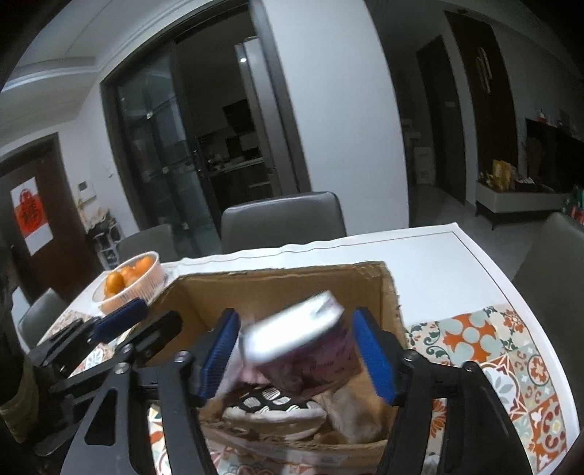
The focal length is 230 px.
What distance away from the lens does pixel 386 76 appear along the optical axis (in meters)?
0.883

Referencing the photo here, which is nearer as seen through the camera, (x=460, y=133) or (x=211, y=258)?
(x=211, y=258)

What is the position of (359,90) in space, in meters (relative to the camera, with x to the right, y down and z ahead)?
(0.350, -0.876, 0.956)

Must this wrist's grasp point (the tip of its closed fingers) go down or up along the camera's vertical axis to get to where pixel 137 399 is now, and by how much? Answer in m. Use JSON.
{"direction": "down", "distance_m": 0.017}

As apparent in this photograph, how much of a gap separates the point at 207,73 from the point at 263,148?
259.5cm

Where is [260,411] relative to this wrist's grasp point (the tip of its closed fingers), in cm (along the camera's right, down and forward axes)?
(-3.5, 11.9, 4.9)

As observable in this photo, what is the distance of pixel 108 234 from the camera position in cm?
153.5

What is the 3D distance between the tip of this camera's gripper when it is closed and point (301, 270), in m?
0.075

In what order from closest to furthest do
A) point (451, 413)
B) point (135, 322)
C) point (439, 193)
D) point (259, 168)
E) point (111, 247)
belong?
point (451, 413) → point (135, 322) → point (111, 247) → point (439, 193) → point (259, 168)

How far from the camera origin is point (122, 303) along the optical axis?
428mm

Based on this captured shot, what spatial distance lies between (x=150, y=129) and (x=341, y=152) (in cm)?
145.4

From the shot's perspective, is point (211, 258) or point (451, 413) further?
point (211, 258)

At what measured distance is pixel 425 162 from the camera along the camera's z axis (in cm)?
269.1

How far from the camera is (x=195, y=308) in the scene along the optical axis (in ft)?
0.853

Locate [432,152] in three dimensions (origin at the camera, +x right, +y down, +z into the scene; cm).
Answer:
(198.9, -143.4, 259.5)

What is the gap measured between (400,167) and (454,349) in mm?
1184

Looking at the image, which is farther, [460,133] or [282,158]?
[460,133]

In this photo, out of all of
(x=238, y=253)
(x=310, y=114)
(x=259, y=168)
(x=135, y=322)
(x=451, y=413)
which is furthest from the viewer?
(x=259, y=168)

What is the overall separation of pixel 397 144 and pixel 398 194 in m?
0.303

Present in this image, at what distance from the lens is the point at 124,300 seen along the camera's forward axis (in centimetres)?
42.9

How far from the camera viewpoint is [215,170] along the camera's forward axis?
3.293 metres

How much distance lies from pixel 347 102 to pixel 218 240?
4.520 feet

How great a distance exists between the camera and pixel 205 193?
1510 millimetres

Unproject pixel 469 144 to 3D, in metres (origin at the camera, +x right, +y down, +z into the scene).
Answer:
(1.836, -1.123, 1.628)

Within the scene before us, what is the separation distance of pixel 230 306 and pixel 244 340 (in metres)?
0.140

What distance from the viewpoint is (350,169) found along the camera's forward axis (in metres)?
1.206

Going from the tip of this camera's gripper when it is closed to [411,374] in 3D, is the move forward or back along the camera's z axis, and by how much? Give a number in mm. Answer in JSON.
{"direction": "back", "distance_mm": 67}
